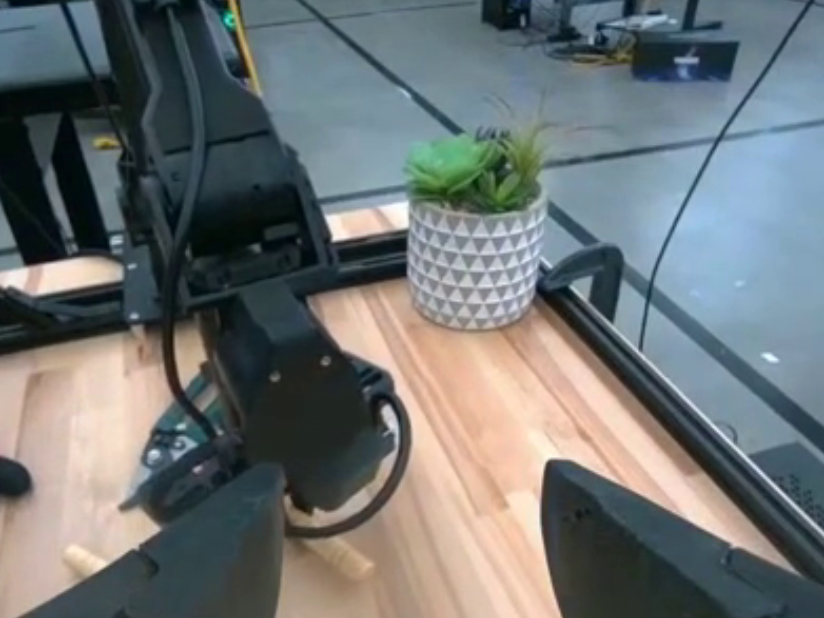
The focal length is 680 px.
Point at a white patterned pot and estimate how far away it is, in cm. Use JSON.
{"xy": [473, 254], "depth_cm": 62.6}
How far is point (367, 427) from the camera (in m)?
0.347
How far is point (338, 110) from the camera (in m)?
3.956
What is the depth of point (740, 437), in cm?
171.9
